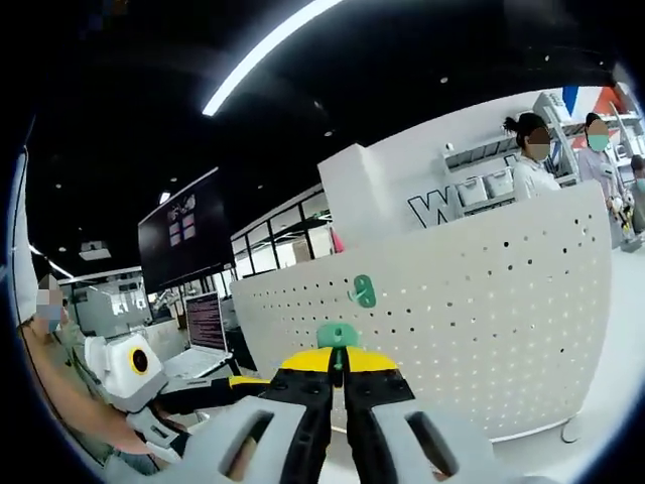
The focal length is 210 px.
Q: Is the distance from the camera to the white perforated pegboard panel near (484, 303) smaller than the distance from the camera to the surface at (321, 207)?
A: yep
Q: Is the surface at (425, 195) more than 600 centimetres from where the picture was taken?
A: nope
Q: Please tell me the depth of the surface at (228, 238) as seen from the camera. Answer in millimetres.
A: 607 millimetres
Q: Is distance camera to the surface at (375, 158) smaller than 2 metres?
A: nope
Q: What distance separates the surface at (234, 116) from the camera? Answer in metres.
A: 1.811 metres
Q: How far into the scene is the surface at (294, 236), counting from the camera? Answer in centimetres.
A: 447.0 centimetres
